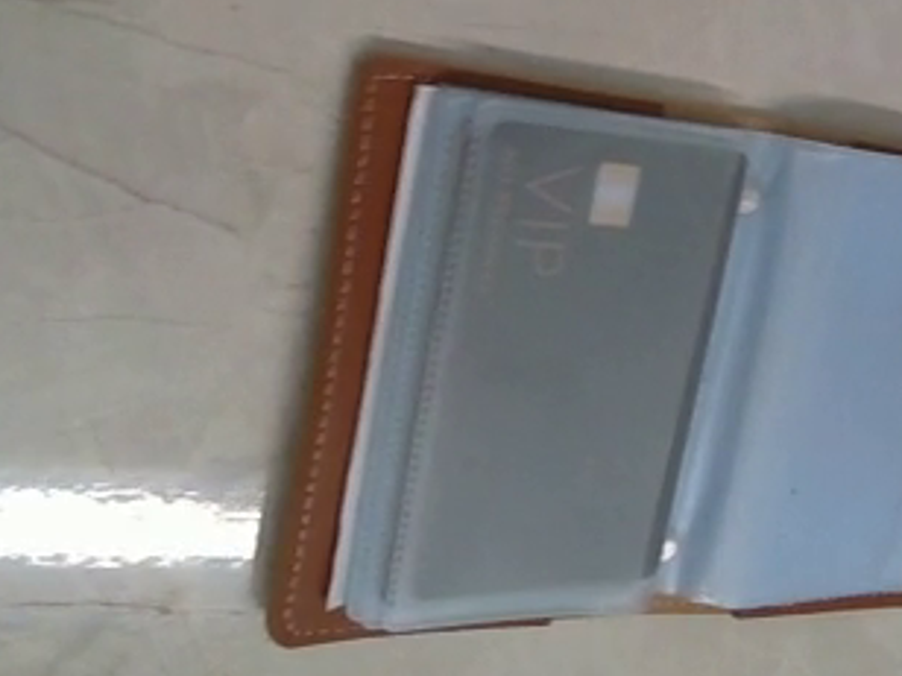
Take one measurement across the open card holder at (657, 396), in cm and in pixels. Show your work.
Physical size ≈ 9.9 cm
Opposite edges: (711, 609), (793, 130)
Size in the image = √((793 − 711)² + (609 − 130)²) = 486 px
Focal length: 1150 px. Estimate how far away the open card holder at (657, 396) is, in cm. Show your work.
Depth = focal length × physical size ÷ size in the image = 1150 × 9.9 ÷ 486 = 23.4 cm
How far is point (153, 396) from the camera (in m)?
0.187
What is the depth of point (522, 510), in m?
0.208
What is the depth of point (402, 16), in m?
0.189
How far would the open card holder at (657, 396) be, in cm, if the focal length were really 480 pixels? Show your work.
Depth = focal length × physical size ÷ size in the image = 480 × 9.9 ÷ 486 = 9.8 cm
